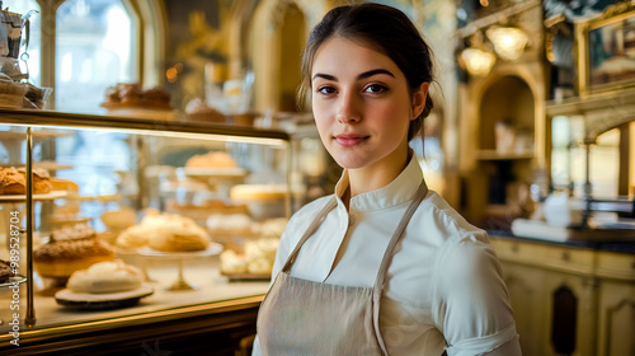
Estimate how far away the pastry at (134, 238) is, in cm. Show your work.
Opposite edges: (116, 238), (148, 238)
True size ≈ 13.8 cm
Size in the image = 148 − 116 = 32 px
Focal length ≈ 480 px
Depth = focal length × true size ÷ size in the image = 480 × 13.8 ÷ 32 = 207.0 cm
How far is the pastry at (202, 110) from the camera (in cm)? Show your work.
Opposite edges: (185, 112), (224, 114)
True size ≈ 18.5 cm
Size in the image = √((224 − 185)² + (114 − 112)²) = 39 px
Depth = focal length × true size ÷ size in the image = 480 × 18.5 ÷ 39 = 227.7 cm
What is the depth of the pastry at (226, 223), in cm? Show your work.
Opposite edges: (205, 224), (253, 224)
True size ≈ 26.5 cm
Size in the image = 253 − 205 = 48 px
Depth = focal length × true size ÷ size in the image = 480 × 26.5 ÷ 48 = 265.0 cm
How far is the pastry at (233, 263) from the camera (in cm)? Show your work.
Opposite edges: (219, 262), (247, 262)
True size ≈ 12.5 cm
Size in the image = 247 − 219 = 28 px
Depth = focal length × true size ÷ size in the image = 480 × 12.5 ÷ 28 = 214.3 cm
